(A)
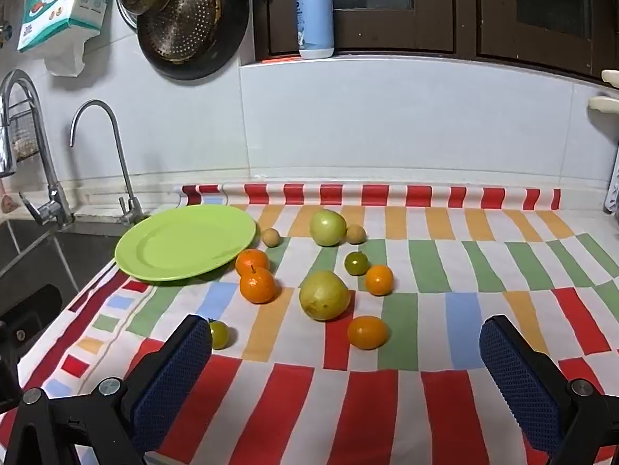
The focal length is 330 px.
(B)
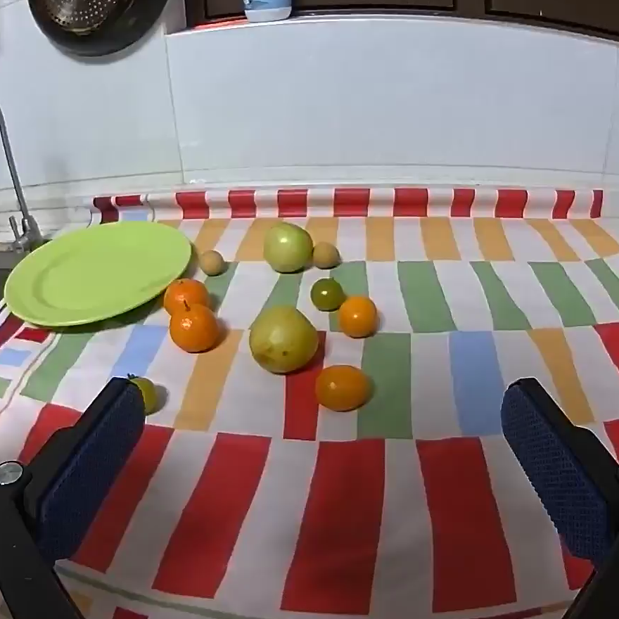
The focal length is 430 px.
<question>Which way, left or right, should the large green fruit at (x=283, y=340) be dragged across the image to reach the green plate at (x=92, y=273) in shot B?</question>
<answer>left</answer>
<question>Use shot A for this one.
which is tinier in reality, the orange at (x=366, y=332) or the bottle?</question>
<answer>the orange</answer>
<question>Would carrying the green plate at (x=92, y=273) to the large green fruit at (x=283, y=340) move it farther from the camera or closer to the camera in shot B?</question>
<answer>closer</answer>
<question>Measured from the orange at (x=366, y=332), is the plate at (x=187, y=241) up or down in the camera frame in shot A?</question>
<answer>up</answer>
